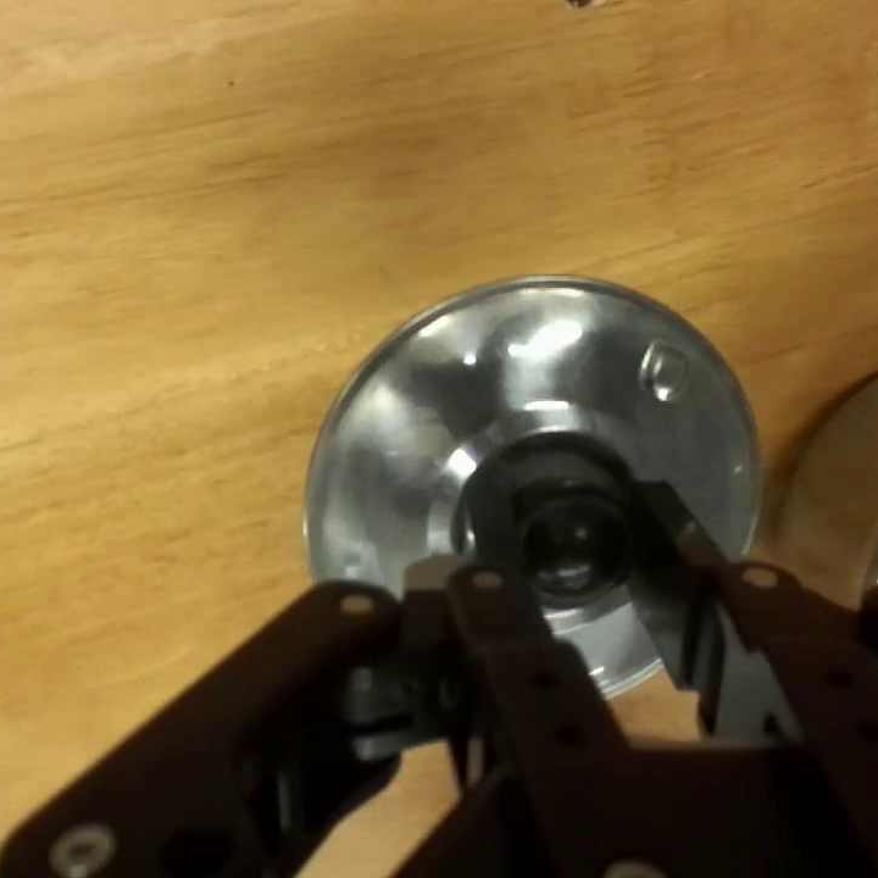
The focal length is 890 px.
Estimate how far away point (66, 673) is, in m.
0.283
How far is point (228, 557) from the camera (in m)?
0.275
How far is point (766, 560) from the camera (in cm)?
29.9
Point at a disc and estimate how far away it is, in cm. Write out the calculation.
Position in the image: (545, 355)
Opposite edges: (315, 450), (748, 403)
Apparent size = √((748 − 315)² + (450 − 403)²) = 436 px
True size ≈ 9.0 cm
Distance = focal length × true size / apparent size = 890 × 9.0 / 436 = 18.4 cm
